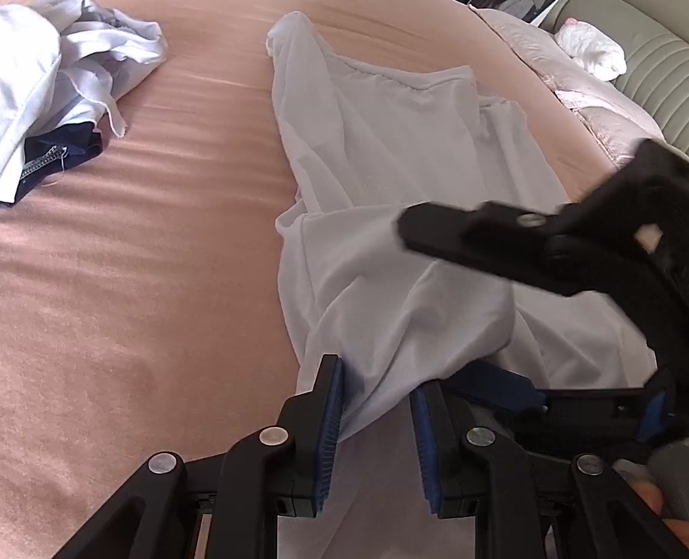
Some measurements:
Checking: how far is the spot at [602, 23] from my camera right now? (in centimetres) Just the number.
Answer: 81
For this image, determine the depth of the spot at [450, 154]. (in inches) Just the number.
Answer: 11
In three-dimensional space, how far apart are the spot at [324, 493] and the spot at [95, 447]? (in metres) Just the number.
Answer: 0.10
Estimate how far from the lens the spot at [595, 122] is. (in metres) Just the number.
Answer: 0.59
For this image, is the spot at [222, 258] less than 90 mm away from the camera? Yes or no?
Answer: No
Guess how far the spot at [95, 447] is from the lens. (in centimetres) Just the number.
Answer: 11
